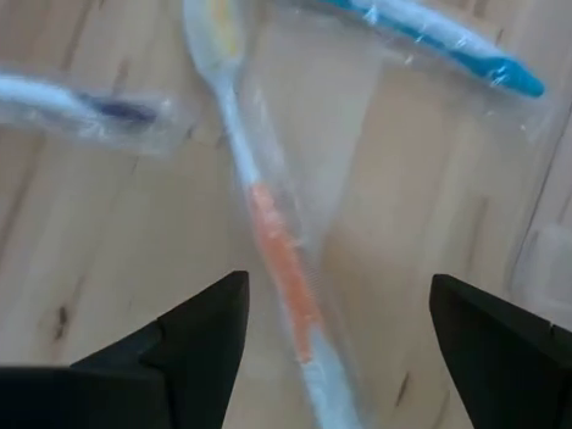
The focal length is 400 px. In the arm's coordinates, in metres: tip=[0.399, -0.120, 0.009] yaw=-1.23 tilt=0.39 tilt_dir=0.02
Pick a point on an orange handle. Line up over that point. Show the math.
Orange handle: pixel (278, 274)
Where the gripper would land: (328, 278)
Gap right in the image ≈ -0.016 m
Gap up in the image ≈ 0.002 m
Image right, in the arm's axes = (cos(yaw), sin(yaw)) = (cos(-1.23), sin(-1.23)) = (0.334, -0.942)
Image up, in the arm's axes = (-sin(yaw), cos(yaw)) = (0.942, 0.334)
Move = gap right × image right + gap up × image up = -0.016 × (0.334, -0.942) + 0.002 × (0.942, 0.334) = (-0.003, 0.016) m
Goal = tip + move = (0.399, -0.120) + (-0.003, 0.016) = (0.396, -0.104) m
Length of the move = √((-0.003)² + 0.016²) = 0.016 m
Lined up already (within 0.02 m)? 0.016 < 0.02, so yes
